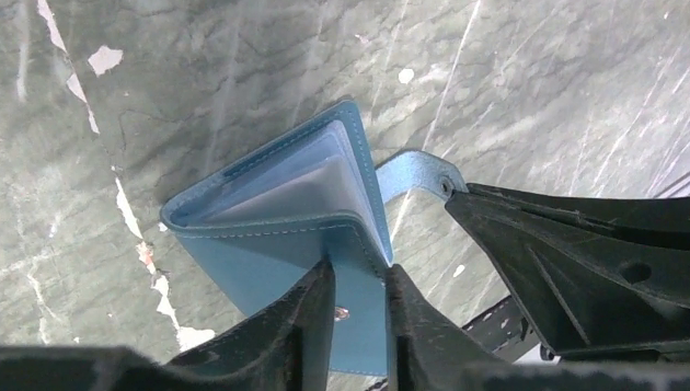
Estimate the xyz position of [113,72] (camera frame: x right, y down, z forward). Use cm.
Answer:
(-6.4, -3.4, 13.8)

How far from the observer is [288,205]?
0.159 metres

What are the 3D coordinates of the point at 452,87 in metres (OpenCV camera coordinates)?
(0.051, -0.050, 0.219)

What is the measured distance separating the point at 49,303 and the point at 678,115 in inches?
18.95

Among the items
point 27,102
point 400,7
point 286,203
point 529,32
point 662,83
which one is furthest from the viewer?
point 662,83

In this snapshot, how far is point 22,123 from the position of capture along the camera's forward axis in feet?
0.432

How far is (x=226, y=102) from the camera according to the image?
161mm

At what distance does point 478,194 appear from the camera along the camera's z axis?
7.74 inches

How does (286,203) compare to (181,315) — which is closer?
(286,203)

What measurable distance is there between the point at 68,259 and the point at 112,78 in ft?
0.202

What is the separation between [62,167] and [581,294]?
18.1 centimetres

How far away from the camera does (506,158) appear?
27.7 cm

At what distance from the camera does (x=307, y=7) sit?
160 mm

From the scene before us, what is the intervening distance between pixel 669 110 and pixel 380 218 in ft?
1.036

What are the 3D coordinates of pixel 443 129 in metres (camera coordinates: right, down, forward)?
(0.048, -0.032, 0.230)

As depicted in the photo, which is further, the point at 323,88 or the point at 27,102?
the point at 323,88

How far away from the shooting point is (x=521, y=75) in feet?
0.800

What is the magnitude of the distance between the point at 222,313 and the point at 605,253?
0.509ft

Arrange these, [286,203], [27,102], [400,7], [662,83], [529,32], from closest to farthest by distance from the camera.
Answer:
[27,102]
[286,203]
[400,7]
[529,32]
[662,83]

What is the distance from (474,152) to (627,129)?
0.181m

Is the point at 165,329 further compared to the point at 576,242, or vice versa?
the point at 165,329

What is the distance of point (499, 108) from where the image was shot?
248 millimetres

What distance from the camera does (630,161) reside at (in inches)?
15.50
